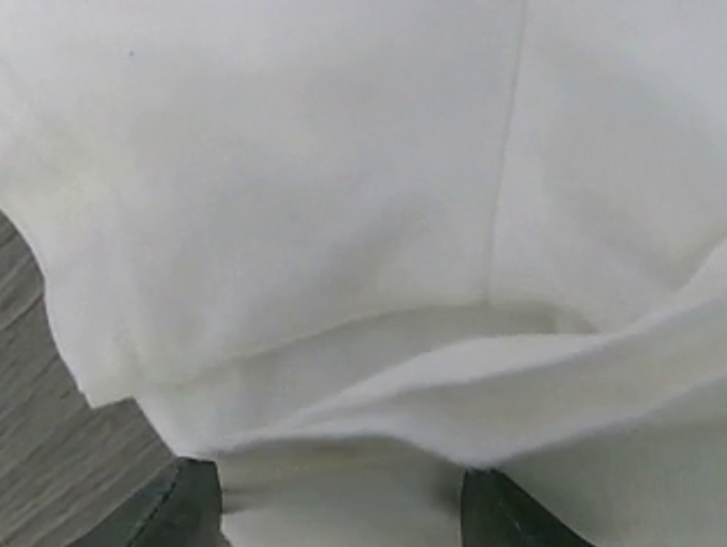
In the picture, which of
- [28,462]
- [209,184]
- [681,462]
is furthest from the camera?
[28,462]

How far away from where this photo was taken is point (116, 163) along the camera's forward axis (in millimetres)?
169

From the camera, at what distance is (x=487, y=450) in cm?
14.8

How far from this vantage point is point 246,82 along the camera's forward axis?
0.159 meters

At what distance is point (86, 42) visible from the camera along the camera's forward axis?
0.166 meters

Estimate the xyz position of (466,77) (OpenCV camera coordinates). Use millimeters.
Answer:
(17, -31, 152)

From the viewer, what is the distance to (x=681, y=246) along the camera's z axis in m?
0.144

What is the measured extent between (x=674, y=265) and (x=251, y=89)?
0.076 metres

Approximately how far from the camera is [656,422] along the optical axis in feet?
0.459

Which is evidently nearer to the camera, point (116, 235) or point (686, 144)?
point (686, 144)

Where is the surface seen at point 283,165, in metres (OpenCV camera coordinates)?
(-0.014, -0.018, 0.158)

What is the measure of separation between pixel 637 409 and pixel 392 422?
0.040 metres

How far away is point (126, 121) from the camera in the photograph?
167 mm

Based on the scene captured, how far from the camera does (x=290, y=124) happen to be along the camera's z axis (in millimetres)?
158

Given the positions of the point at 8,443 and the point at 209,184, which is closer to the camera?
the point at 209,184

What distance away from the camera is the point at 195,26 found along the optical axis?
161 mm

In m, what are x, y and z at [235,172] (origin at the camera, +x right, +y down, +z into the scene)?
(-0.022, -0.017, 0.161)

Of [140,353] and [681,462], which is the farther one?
[140,353]

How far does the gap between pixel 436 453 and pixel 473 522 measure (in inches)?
0.77

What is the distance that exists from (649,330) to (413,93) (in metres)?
0.054

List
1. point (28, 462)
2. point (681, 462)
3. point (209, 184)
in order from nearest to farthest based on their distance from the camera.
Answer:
point (681, 462) → point (209, 184) → point (28, 462)

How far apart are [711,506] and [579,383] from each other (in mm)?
29
